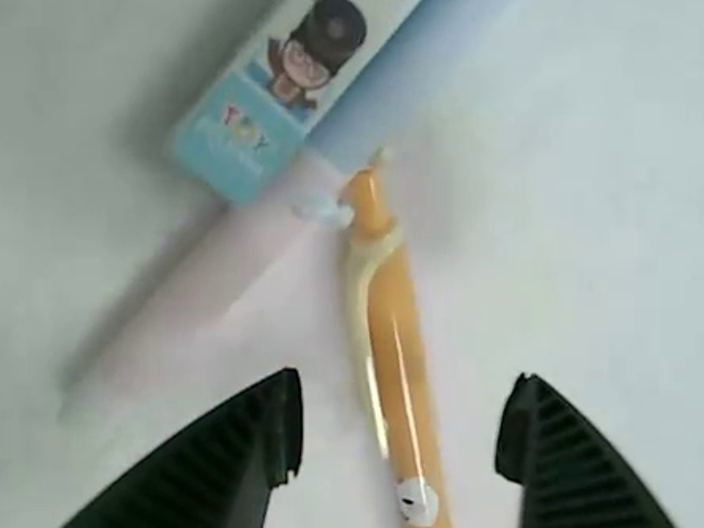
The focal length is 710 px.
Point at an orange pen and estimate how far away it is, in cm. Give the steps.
Pixel: (406, 433)
Edge pixels: (376, 431), (435, 421)
Span in the image = √((435 − 376)² + (431 − 421)²) = 60 px
Physical span ≈ 1.4 cm
Distance = focal length × physical span / span in the image = 710 × 1.4 / 60 = 16.6 cm
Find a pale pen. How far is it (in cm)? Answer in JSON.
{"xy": [181, 324], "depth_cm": 13.5}
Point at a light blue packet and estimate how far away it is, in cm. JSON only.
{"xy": [355, 37], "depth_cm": 11.2}
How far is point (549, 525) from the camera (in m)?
0.09
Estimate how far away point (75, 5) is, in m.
0.13
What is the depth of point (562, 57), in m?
0.14
